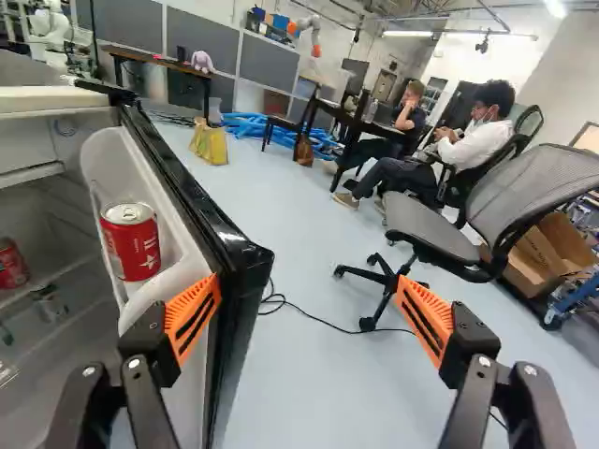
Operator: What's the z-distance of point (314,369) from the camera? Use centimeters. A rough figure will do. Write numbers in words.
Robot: Ninety-one centimetres
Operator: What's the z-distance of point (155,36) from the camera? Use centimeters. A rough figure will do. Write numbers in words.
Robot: Two hundred forty-six centimetres
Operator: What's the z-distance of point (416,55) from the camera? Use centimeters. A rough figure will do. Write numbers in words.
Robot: Six hundred ninety-nine centimetres
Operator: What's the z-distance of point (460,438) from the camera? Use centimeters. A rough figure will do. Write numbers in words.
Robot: Eight centimetres
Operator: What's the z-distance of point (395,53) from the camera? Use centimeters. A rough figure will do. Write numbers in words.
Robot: Seven hundred twenty-four centimetres
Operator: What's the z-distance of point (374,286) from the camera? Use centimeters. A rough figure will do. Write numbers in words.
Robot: One hundred forty-four centimetres
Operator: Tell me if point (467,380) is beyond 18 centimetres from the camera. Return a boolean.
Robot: False
